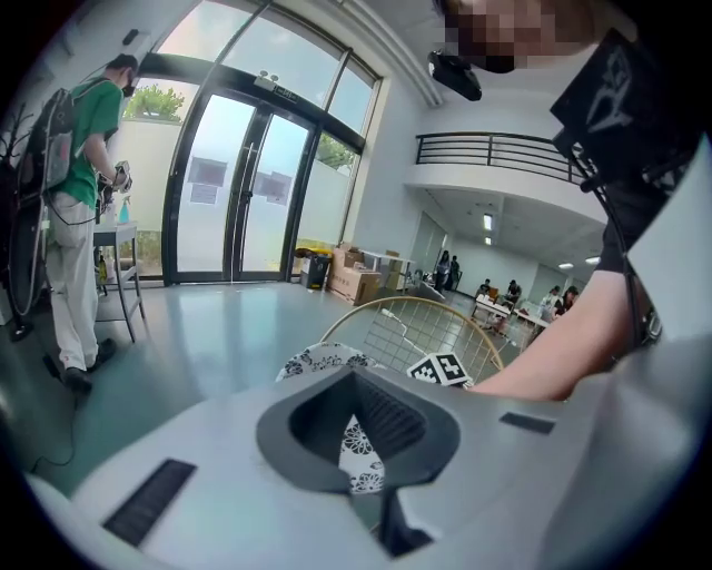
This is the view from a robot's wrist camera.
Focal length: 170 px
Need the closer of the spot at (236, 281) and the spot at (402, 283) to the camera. spot at (236, 281)
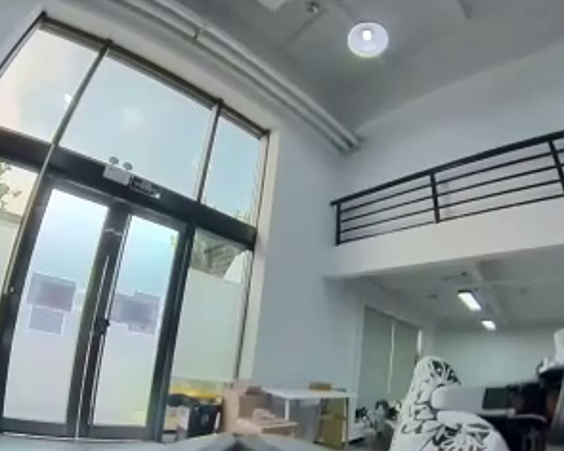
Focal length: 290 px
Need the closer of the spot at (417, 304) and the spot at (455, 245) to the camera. spot at (455, 245)
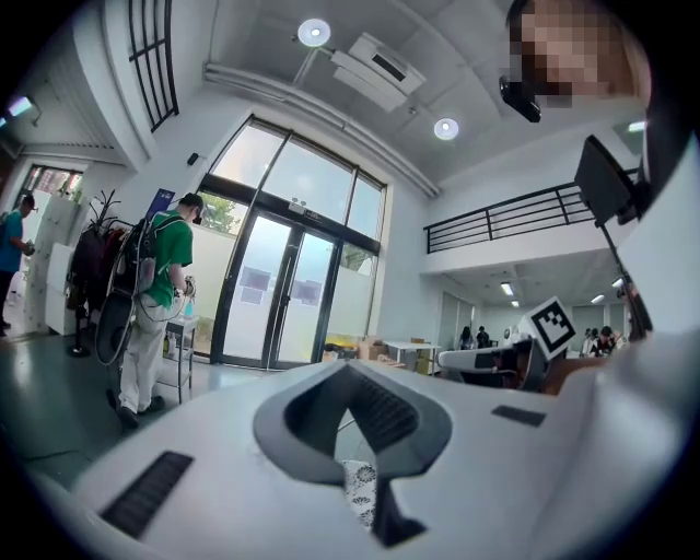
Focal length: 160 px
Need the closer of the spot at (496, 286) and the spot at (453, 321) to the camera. spot at (496, 286)
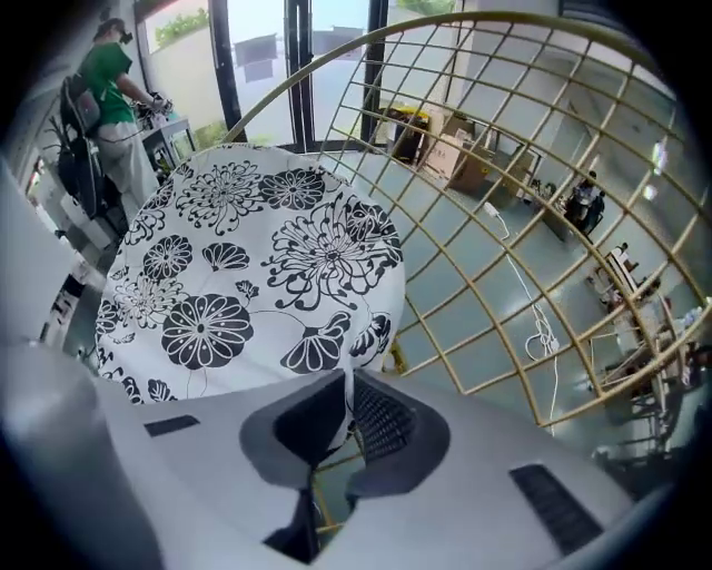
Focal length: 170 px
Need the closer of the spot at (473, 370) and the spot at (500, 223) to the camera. spot at (473, 370)
